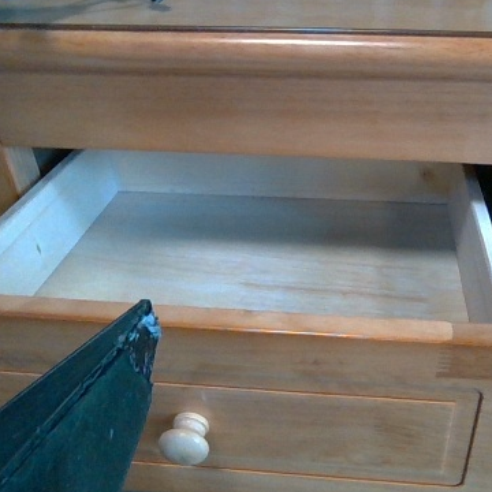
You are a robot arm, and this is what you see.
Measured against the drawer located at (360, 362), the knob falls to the left in the image.
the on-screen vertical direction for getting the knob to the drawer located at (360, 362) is up
